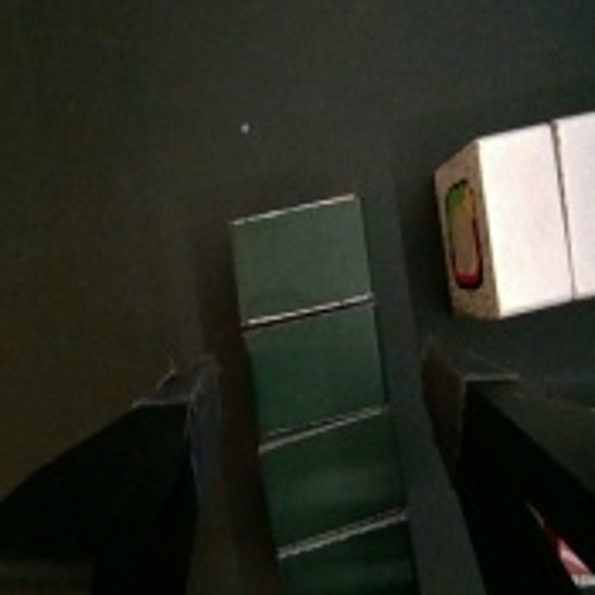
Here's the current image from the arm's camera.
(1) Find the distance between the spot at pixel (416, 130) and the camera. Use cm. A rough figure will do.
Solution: 18 cm.
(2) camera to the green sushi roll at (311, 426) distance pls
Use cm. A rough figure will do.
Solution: 14 cm.
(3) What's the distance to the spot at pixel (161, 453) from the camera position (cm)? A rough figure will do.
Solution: 10 cm.
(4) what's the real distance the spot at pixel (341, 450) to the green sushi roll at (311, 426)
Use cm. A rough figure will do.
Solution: 1 cm.
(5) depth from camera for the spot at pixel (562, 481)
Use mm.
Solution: 81 mm.
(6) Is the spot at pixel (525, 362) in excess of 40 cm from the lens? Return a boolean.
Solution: False
